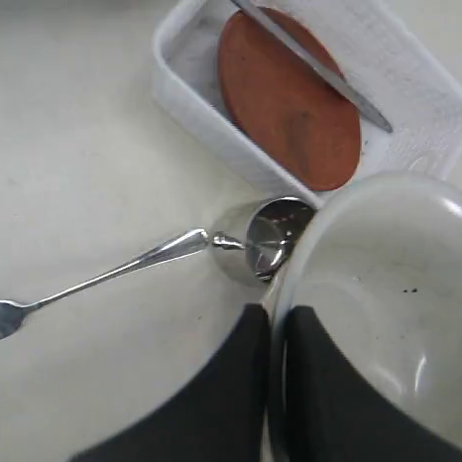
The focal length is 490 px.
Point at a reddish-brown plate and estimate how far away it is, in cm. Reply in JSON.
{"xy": [278, 99], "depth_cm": 36.6}
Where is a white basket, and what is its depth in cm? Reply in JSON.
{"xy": [383, 61], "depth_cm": 38.9}
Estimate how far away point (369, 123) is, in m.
0.443
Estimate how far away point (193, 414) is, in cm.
6.9
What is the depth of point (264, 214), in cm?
33.4
